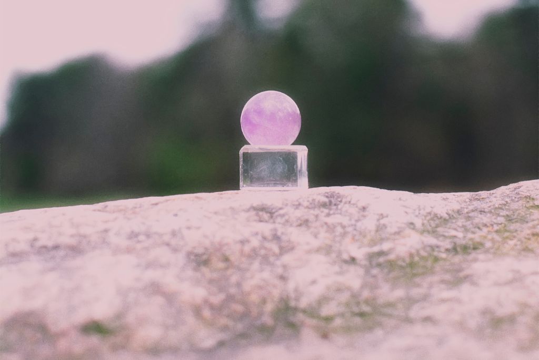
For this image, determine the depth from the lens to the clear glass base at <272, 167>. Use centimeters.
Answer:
59 centimeters
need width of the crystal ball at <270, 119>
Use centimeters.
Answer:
4 centimeters
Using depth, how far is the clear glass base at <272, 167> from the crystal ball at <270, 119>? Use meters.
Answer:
0.04 meters
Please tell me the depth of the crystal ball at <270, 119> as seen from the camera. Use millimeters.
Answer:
578 millimeters
